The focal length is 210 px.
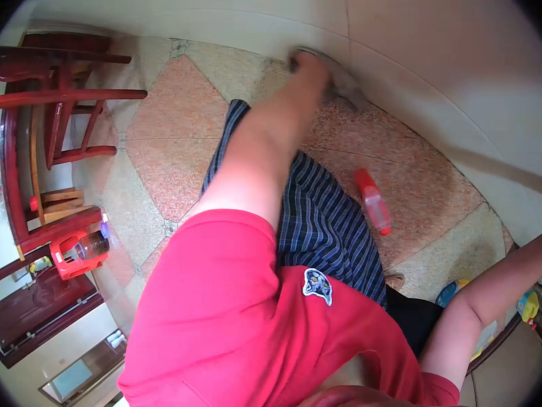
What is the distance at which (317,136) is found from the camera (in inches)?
21.99

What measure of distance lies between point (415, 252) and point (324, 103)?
524 mm

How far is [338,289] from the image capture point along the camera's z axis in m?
0.214

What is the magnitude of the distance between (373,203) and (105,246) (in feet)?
5.683

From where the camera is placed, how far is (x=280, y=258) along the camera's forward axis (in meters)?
0.358

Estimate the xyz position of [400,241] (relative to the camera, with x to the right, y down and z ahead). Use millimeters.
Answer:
(391, 113, 538)

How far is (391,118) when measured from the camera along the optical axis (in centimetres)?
46.9

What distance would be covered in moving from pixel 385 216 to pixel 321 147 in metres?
0.325

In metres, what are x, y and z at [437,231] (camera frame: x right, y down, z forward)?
(0.511, 0.085, 0.487)

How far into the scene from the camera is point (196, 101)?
65.6 cm

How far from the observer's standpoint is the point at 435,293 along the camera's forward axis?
1.701ft

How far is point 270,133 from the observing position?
0.230 metres

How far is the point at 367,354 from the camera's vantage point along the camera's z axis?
0.523 ft

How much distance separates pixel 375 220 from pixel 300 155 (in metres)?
0.167

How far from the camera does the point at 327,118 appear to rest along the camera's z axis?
53.2cm

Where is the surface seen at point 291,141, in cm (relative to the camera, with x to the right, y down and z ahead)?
(2.6, -7.8, 25.8)
